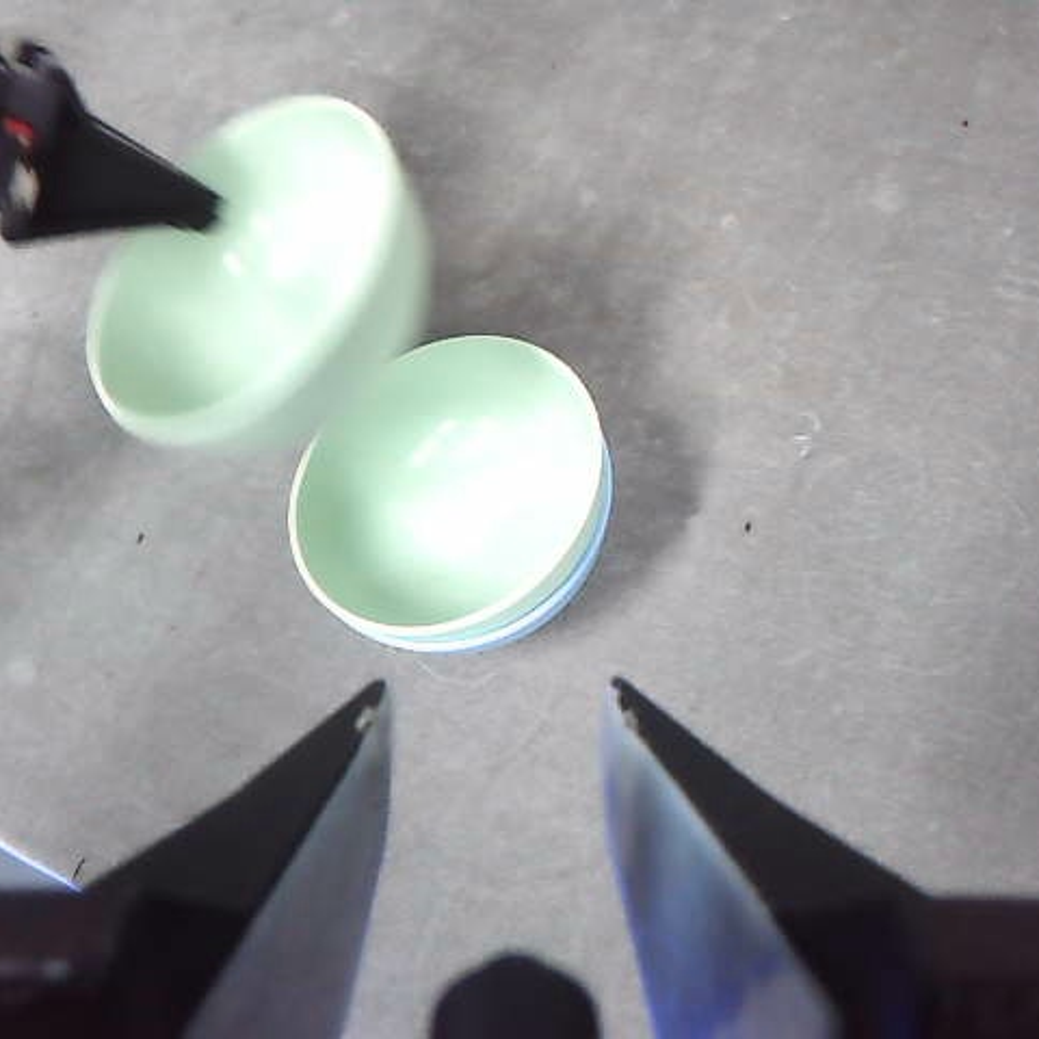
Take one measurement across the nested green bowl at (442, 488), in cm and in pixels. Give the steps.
Actual size ≈ 12.9 cm
Edges: (340, 619), (579, 380)
Apparent size = √((579 - 340)² + (619 - 380)²) = 338 px
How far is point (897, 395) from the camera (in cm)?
42.7
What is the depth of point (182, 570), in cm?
48.5
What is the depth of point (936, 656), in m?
0.38
